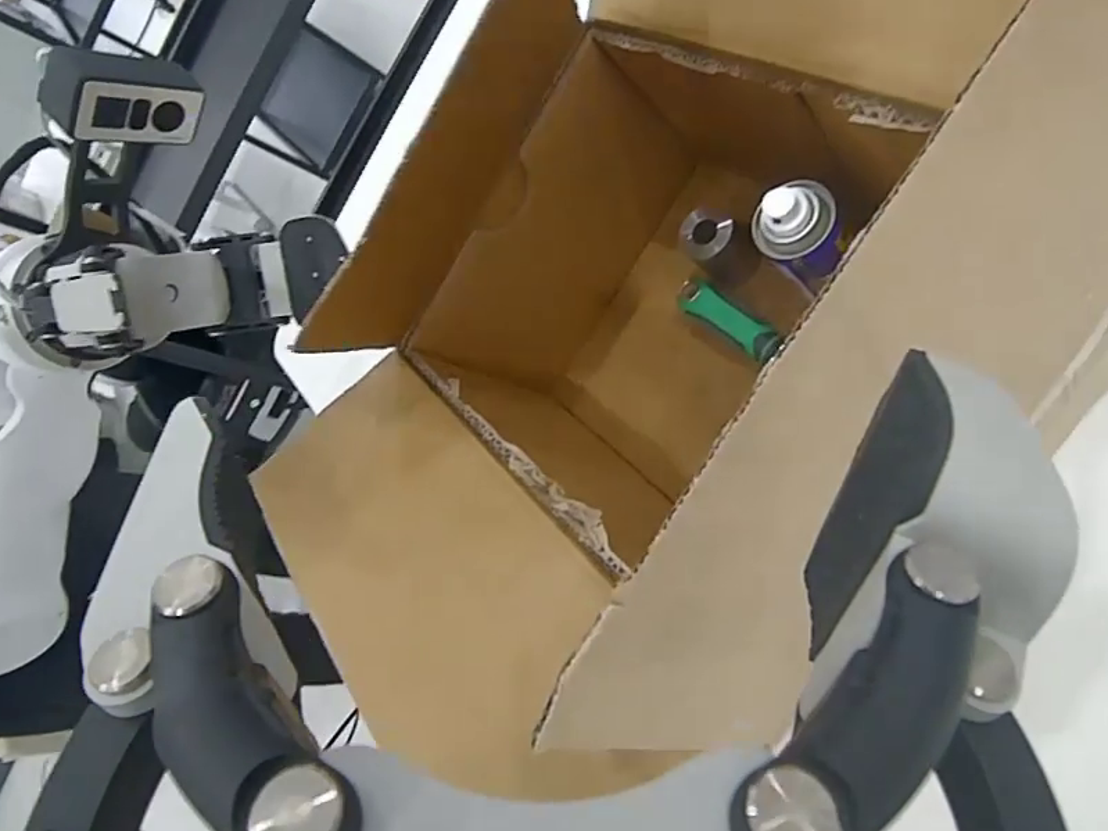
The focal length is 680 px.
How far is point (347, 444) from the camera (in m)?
0.38
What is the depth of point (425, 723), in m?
0.28
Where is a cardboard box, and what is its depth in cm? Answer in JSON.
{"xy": [545, 536], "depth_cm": 31.1}
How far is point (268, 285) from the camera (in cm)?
34.6
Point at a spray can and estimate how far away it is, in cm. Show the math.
Location: (798, 230)
Edge pixels: (775, 263), (829, 193)
Span in pixels = √((829 − 775)² + (263 − 193)²) = 88 px
Real span ≈ 4.5 cm
Distance = focal length × real span ÷ span in pixels = 680 × 4.5 ÷ 88 = 34.8 cm
